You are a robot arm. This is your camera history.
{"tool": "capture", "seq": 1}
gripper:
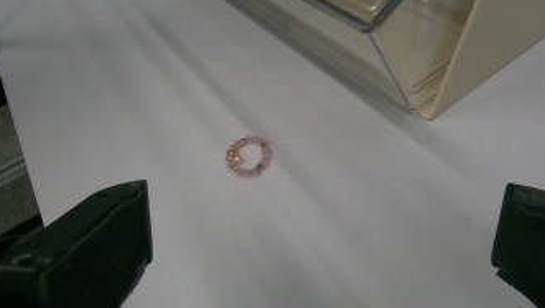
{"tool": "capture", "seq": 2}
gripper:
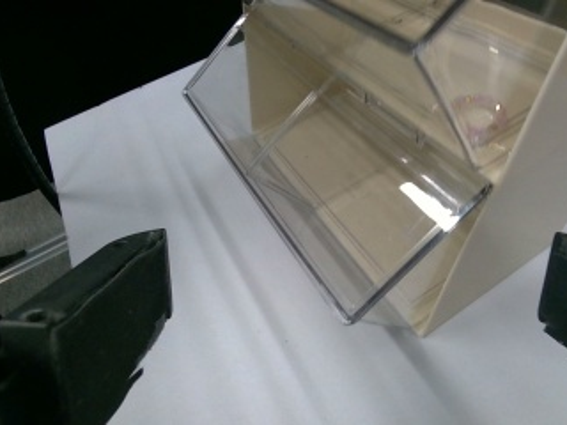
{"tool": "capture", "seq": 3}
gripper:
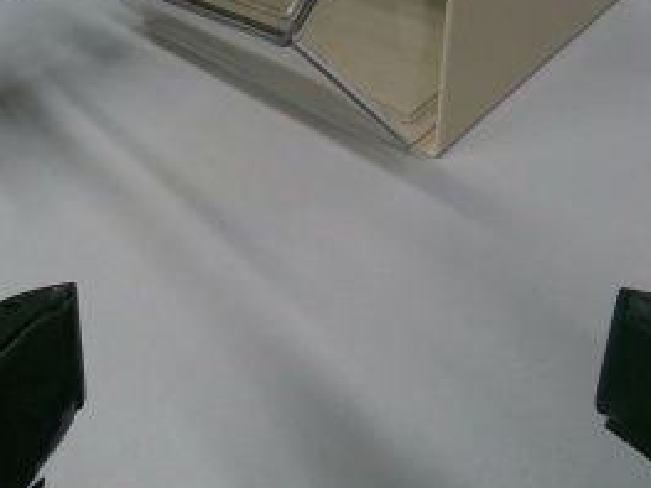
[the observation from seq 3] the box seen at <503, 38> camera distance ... 21.1cm
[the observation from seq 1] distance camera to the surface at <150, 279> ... 17.4cm
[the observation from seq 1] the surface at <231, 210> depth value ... 19.1cm
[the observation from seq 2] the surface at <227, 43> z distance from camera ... 33.7cm
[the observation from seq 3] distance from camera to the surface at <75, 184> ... 27.4cm
